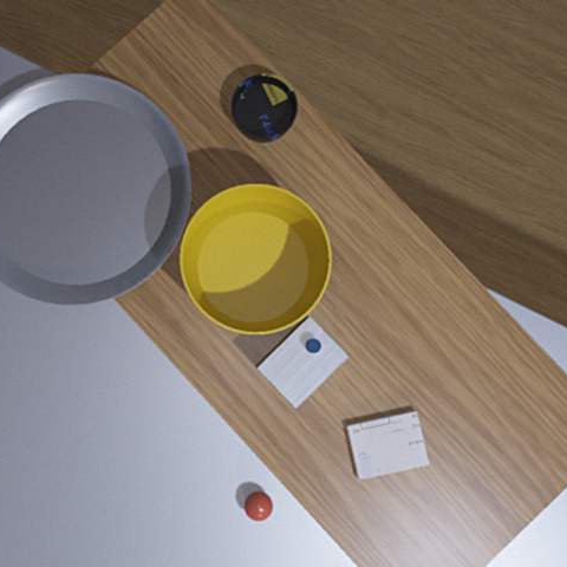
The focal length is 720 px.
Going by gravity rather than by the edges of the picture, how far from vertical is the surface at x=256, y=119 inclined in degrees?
90
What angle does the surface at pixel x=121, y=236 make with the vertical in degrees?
90
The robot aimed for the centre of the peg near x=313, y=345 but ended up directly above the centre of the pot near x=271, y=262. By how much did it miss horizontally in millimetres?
96
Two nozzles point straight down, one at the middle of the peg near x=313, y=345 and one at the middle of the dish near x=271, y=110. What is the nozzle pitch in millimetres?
242
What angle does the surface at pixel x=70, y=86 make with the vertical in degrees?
56
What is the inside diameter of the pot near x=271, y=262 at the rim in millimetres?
133
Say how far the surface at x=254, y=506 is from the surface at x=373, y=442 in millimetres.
132
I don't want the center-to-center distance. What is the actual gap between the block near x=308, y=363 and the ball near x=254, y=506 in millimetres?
88
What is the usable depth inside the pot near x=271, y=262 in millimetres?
73
